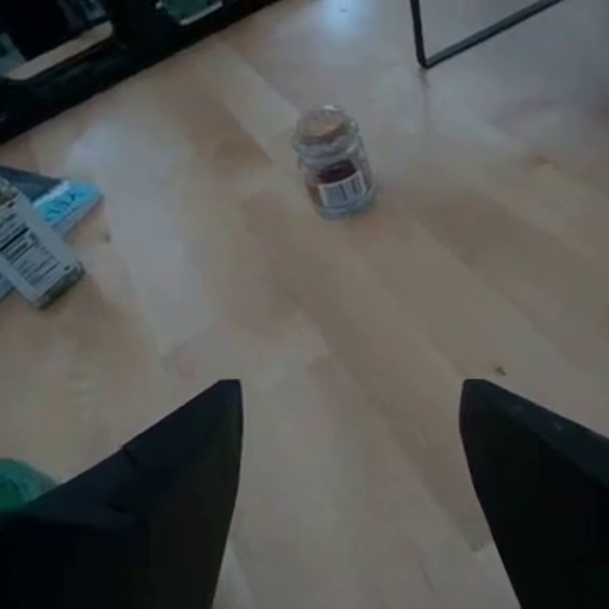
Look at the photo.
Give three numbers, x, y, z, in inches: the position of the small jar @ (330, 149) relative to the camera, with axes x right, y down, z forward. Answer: [0.7, -3.5, 12.5]
